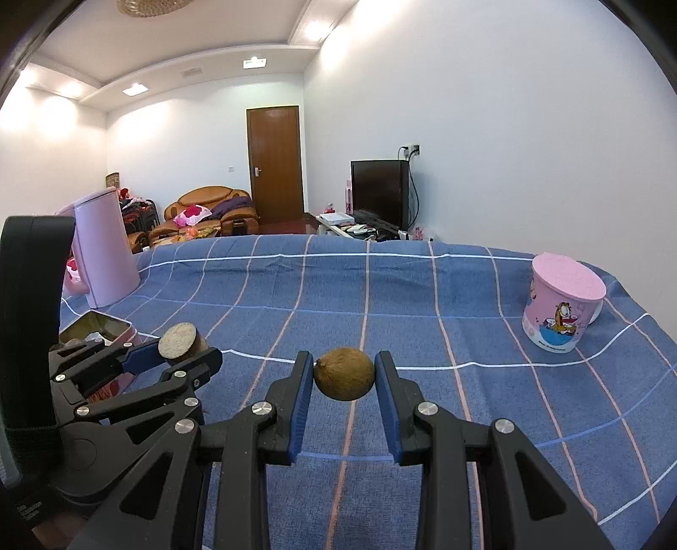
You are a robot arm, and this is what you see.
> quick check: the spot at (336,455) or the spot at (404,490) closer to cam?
spot at (404,490)
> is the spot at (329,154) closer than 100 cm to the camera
no
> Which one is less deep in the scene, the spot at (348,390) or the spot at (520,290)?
spot at (348,390)
